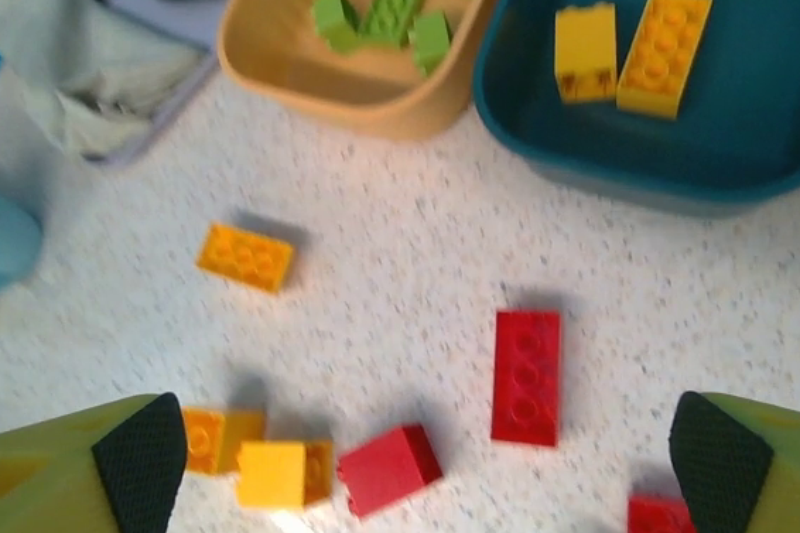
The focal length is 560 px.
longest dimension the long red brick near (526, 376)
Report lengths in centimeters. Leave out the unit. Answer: 6.3
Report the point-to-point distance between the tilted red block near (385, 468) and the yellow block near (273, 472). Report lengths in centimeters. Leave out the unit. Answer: 6.2
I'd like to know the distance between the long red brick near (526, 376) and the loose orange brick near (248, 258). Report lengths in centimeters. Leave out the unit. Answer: 18.1
